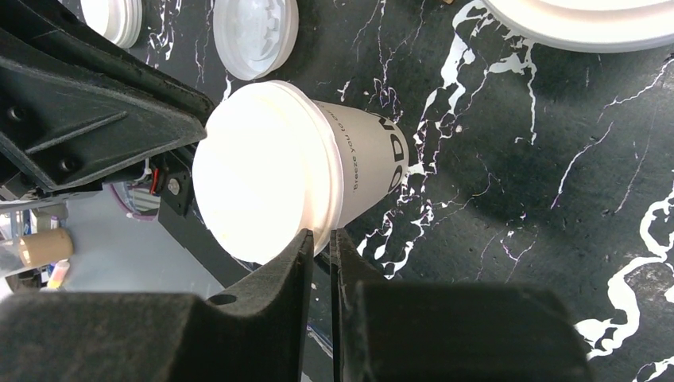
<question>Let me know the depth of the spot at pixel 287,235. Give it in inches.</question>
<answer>6 in</answer>
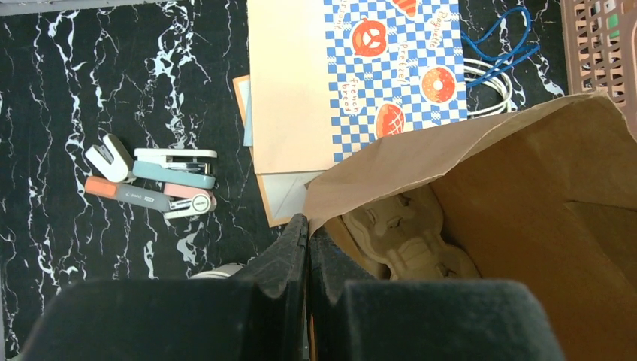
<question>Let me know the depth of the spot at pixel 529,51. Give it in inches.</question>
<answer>18 in</answer>
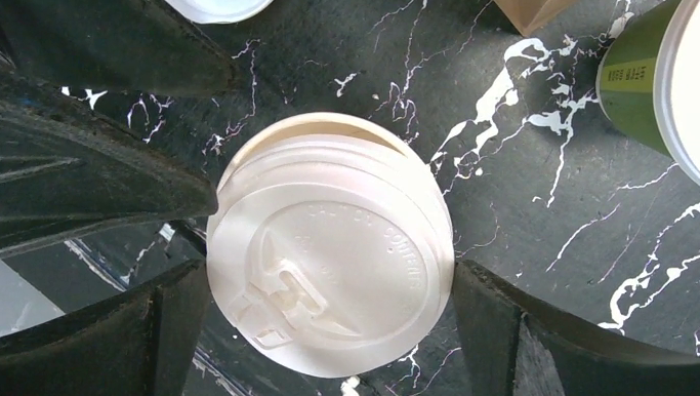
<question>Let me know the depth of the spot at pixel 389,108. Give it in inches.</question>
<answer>10 in</answer>
